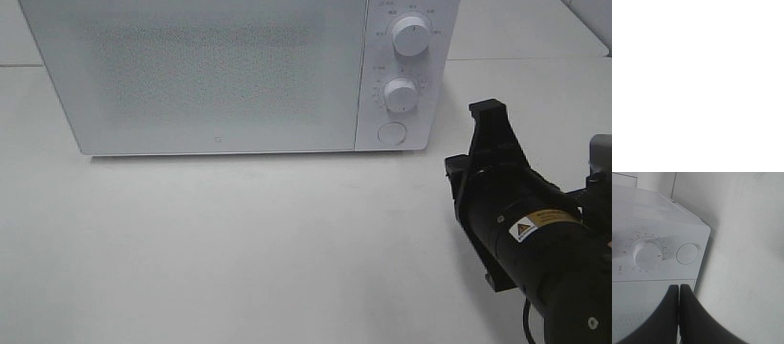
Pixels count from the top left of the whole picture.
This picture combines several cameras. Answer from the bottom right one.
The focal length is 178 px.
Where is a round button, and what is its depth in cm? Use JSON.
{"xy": [687, 253], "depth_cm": 26.9}
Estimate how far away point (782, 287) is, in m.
0.17
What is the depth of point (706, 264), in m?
0.30
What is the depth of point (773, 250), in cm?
18.2
